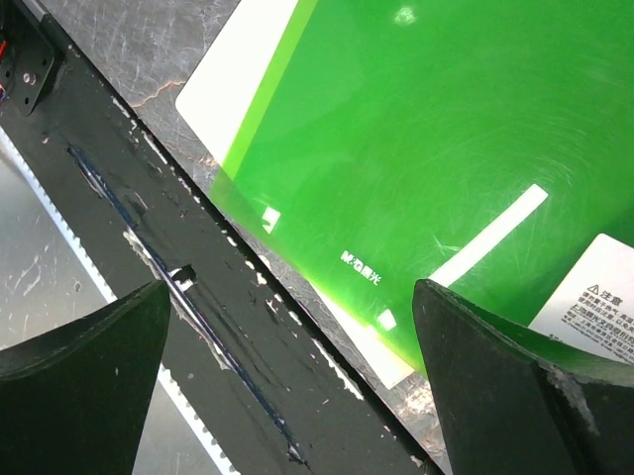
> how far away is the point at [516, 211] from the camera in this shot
~18.9cm
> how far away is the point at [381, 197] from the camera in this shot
~22.1cm
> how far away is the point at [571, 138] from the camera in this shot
~17.9cm
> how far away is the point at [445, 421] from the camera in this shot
~12.0cm
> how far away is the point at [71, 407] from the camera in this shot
~8.1cm
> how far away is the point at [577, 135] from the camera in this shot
~17.8cm
